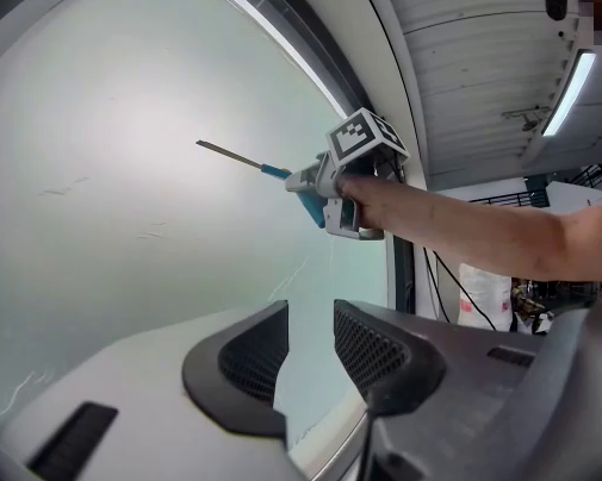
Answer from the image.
The depth of the spot at 283,260 is 38.9 centimetres.
The depth of the spot at 407,167 is 199.3 centimetres.
The depth of the spot at 452,91 is 103.6 centimetres.
The depth of the spot at 260,141 is 35.0 centimetres.
The depth of the spot at 252,255 is 32.7 centimetres.
